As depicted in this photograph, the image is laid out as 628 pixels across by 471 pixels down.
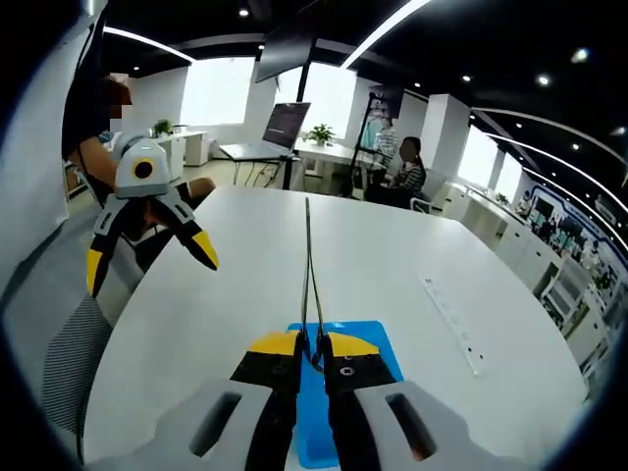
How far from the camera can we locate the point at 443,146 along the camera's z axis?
319.1cm

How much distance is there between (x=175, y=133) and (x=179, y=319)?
4345mm

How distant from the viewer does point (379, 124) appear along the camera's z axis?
1656 mm

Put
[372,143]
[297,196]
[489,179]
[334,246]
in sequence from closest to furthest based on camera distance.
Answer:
1. [334,246]
2. [297,196]
3. [372,143]
4. [489,179]

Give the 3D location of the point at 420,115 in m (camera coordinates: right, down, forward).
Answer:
(2.381, -2.813, 3.628)

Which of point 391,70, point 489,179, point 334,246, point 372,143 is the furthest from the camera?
point 489,179

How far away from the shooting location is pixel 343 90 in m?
3.48

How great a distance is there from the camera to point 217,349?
0.713 feet

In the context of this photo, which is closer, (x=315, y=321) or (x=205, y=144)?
(x=315, y=321)

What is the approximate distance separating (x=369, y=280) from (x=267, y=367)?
35.6cm

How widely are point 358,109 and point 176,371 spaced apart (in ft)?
15.43

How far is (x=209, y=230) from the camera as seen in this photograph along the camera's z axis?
448 millimetres

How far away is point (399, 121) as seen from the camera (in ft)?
12.22

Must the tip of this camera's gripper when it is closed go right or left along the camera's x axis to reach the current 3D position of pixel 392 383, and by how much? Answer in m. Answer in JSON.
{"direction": "right", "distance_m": 0.024}

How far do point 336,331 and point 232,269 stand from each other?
22.1 centimetres

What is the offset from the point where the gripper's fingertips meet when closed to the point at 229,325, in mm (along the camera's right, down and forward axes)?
(-124, 58, 129)

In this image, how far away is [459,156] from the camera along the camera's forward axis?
10.819 feet

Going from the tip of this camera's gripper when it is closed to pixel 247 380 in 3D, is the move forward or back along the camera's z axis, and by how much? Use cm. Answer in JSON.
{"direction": "back", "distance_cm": 6.5}

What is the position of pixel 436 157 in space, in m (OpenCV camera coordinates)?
(2.349, -1.597, 3.304)

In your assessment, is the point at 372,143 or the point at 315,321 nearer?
the point at 315,321

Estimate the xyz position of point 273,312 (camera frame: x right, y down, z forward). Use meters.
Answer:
(-0.062, 0.109, 0.293)

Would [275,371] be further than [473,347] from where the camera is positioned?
No

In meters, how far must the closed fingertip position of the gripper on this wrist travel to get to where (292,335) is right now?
0.03

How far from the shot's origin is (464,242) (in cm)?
69.3

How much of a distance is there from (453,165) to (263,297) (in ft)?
15.00

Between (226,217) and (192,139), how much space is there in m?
3.96

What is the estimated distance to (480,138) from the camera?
348.3 cm
